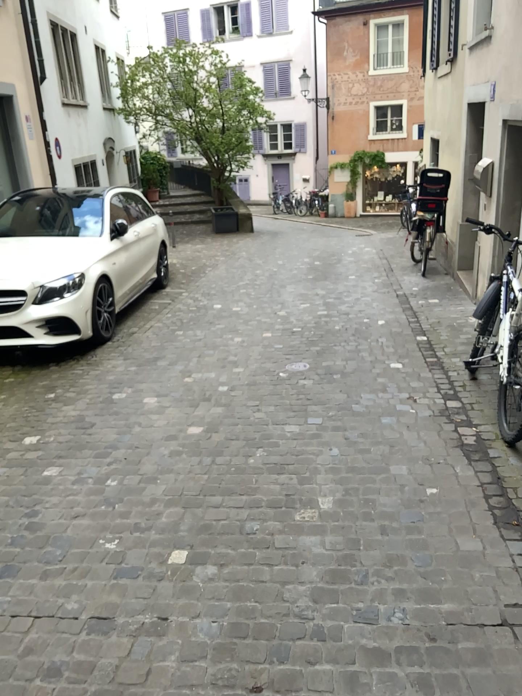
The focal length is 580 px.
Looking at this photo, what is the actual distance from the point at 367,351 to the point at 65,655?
3.51 meters

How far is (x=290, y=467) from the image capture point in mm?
3100

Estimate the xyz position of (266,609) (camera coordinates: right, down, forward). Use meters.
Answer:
(0.02, 0.97, 2.10)

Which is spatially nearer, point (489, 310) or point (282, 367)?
point (489, 310)

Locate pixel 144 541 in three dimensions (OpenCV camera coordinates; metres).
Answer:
(-0.51, 0.88, 2.55)

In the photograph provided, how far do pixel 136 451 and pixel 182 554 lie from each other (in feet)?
3.51

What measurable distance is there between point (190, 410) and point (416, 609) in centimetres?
219

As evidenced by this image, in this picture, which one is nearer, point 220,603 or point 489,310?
point 220,603

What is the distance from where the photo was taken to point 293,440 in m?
3.41

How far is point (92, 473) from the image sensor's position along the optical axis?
125 inches

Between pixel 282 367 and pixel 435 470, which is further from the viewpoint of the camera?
pixel 282 367

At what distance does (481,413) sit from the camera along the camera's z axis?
3562 mm

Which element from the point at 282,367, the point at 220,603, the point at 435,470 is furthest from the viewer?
the point at 282,367

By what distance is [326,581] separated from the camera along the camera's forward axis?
2.22 m

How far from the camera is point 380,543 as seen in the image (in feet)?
7.95

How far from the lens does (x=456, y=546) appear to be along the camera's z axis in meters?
2.38

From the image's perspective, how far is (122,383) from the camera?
14.8 ft

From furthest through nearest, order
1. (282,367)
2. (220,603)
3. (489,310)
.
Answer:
(282,367) → (489,310) → (220,603)

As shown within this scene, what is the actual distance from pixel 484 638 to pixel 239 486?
1.35 meters

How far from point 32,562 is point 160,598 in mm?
635

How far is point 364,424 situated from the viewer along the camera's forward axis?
3.55 metres

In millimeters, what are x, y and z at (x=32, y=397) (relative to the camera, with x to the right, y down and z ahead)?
(-1716, 427, 4398)

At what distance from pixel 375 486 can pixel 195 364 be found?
234 cm
